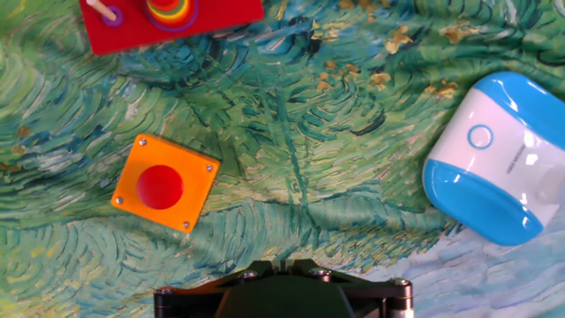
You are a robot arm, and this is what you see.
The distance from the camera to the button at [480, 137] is 425 millimetres.
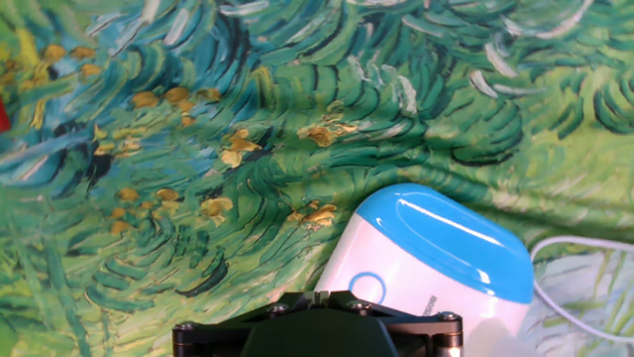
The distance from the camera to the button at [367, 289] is 313 millimetres.
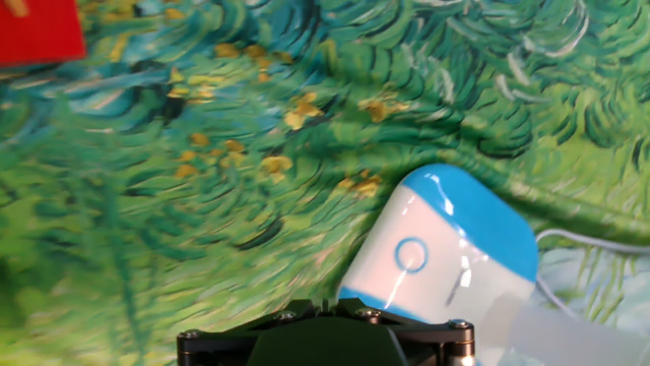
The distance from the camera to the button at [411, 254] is 347 millimetres.
